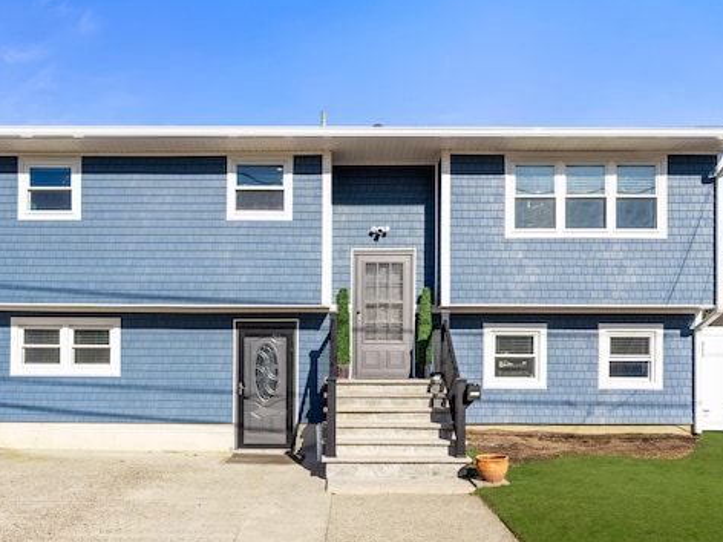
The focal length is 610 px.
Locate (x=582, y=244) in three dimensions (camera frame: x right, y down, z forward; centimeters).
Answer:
(377, -45, 1048)

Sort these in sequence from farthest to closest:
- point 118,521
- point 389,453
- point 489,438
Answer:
point 489,438 → point 389,453 → point 118,521

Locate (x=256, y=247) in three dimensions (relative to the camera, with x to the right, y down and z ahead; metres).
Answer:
(-1.81, -0.41, 10.35)

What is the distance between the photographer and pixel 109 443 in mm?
10419

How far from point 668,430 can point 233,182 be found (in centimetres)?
874

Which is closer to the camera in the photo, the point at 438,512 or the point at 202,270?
the point at 438,512

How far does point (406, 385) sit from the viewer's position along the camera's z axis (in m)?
9.89

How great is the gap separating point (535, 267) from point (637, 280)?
176 centimetres

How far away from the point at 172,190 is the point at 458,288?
522 cm

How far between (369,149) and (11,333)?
7132 mm

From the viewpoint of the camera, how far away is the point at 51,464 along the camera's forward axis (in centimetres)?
935

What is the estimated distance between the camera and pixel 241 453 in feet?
34.0

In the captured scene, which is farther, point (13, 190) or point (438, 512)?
point (13, 190)

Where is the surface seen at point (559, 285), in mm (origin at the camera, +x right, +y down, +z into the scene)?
(3368, 252, 10420)

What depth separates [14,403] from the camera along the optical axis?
10.5 metres

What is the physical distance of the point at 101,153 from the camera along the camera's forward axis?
10.4m

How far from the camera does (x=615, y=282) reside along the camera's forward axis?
34.3 feet

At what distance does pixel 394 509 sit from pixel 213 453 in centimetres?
449

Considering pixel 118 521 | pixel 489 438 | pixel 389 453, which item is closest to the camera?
pixel 118 521

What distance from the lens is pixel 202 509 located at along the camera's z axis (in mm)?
7038

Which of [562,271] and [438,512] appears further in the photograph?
[562,271]

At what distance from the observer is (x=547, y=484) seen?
25.5ft

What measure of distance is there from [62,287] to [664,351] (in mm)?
10542
